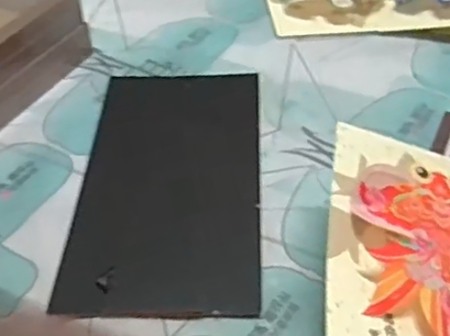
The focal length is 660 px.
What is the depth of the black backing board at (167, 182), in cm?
63.4
